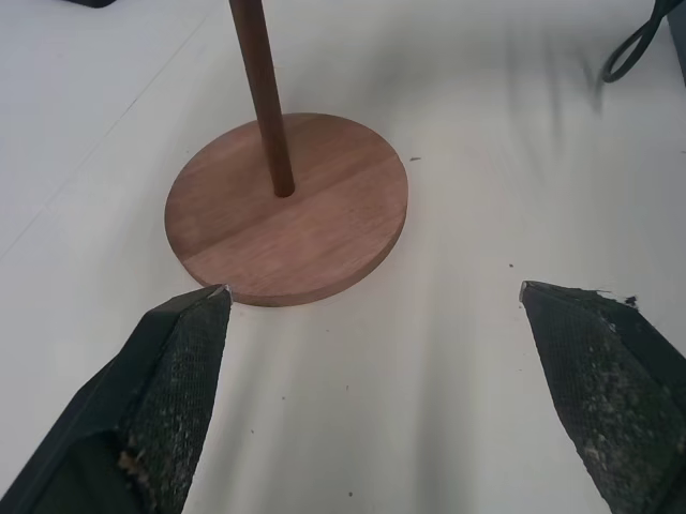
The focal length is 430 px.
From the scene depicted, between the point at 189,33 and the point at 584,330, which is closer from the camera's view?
the point at 584,330

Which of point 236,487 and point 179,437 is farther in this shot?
point 236,487

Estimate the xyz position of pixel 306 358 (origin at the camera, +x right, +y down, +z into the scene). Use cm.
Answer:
(-1.7, 4.5, 19.3)

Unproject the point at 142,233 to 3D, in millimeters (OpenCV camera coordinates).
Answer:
(-117, -14, 244)

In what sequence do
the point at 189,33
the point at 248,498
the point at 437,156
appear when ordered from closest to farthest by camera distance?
the point at 248,498 < the point at 437,156 < the point at 189,33

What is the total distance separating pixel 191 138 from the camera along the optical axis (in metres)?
0.290

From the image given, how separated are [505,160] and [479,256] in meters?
0.076

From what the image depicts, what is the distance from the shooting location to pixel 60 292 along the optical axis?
8.85 inches

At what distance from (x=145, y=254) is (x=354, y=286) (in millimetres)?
120

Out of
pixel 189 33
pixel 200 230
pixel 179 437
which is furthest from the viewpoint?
pixel 189 33

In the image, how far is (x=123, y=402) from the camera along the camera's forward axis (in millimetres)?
59

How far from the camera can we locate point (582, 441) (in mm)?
78

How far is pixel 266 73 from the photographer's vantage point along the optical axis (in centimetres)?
18.1

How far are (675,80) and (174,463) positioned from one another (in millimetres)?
366

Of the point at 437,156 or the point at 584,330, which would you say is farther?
the point at 437,156

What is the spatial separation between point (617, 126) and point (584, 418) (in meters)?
0.254

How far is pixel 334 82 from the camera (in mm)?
313

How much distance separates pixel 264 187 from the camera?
0.243 metres

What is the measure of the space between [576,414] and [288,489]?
0.395ft

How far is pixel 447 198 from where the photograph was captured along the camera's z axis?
242 mm

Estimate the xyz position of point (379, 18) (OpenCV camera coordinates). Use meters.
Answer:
(0.032, -0.207, 0.360)

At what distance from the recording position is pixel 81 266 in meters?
0.234

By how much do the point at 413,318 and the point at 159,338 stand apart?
14.7 cm
